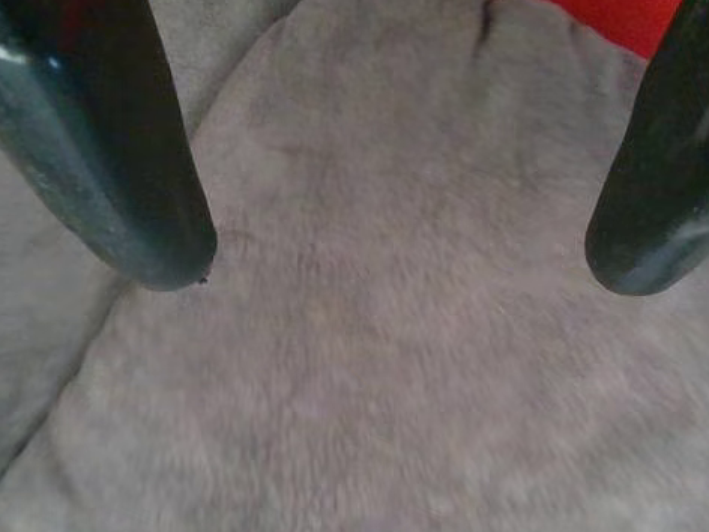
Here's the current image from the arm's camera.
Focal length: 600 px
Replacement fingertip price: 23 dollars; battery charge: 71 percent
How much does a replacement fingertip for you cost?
A replacement fingertip costs 23 dollars.
Find the distance between the spot at pixel (147, 21) and the camera. [metres] Digits only.
0.074
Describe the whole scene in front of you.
My two dark gripper fingers are spread apart over a soft, plush grey fabric surface. A seam or fold runs down the left side of the fabric, and part of something bright red shows at the top right. Nothing is held between the fingers.
I want to know how far the spot at pixel (657, 122) is from the camera. [metres] Digits only.
0.077
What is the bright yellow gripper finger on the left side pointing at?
The gripper finger on the left is black, not yellow, and it points toward soft grey fabric.
Distance of the spot at pixel (92, 202) from the lens (metres)? Digits only.
0.070
How much farther than the point seen at (394, 383) is the spot at pixel (39, 254) from the camera (metres)? Digits only.
0.080
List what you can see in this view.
Two dark gripper fingers, soft grey fabric, something red
